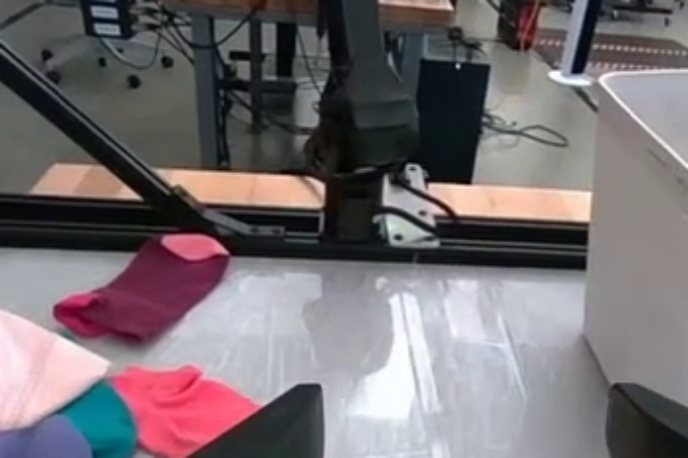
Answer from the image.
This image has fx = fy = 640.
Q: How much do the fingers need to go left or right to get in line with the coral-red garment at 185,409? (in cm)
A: 16.2 cm left.
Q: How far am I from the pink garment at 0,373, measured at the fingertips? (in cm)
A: 40.2 cm.
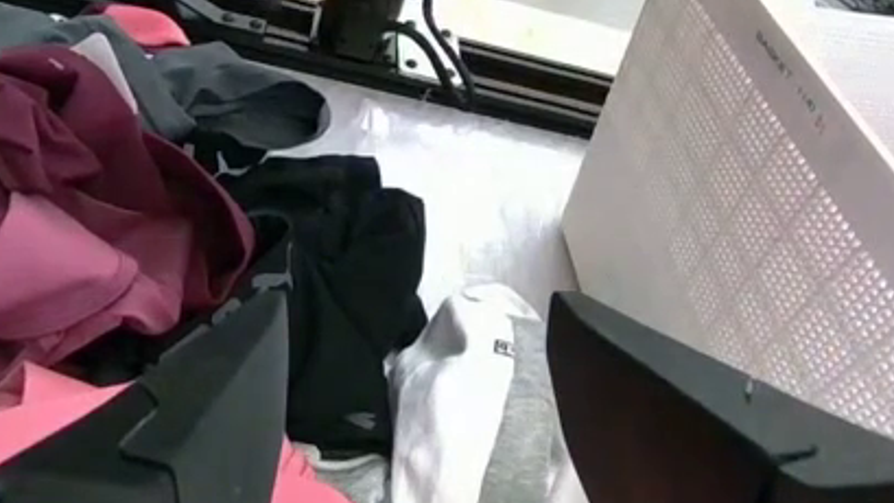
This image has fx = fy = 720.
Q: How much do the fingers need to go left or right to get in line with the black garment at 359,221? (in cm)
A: 0.6 cm left.
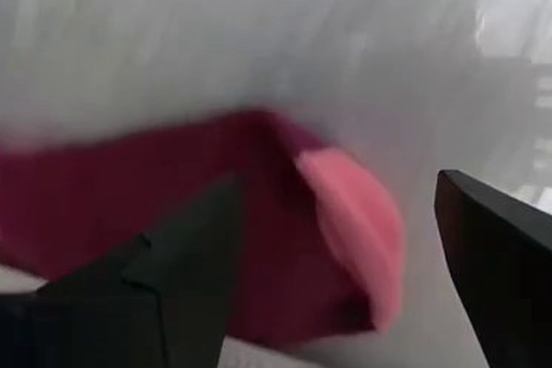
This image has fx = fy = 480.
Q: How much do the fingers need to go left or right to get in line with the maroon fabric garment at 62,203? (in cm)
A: 8.5 cm left.
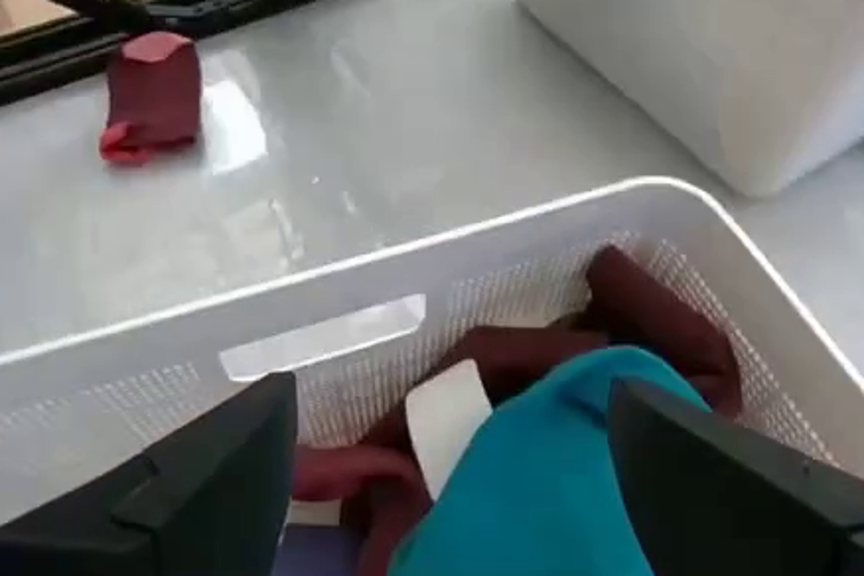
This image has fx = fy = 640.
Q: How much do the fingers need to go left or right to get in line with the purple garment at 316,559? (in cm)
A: 5.2 cm left.
